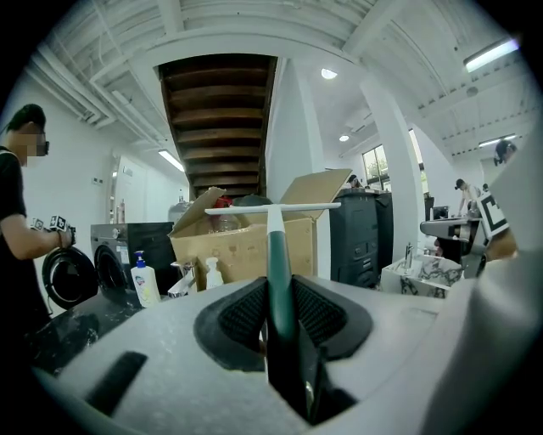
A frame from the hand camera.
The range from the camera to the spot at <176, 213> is 131.9 cm.
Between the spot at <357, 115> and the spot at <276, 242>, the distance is 545.3 cm.
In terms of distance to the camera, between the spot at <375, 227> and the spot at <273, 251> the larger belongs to the spot at <375, 227>.
